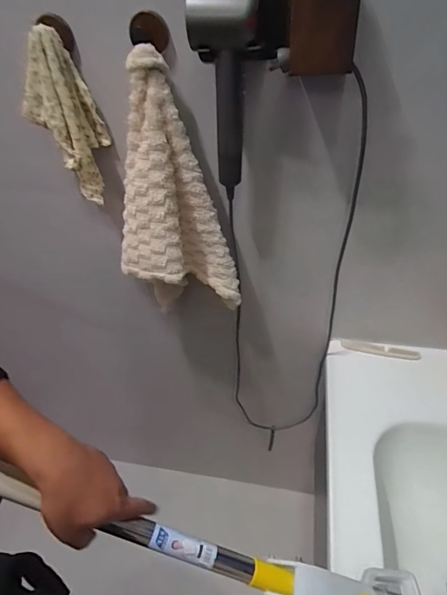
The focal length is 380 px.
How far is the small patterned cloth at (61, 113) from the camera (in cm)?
61.8
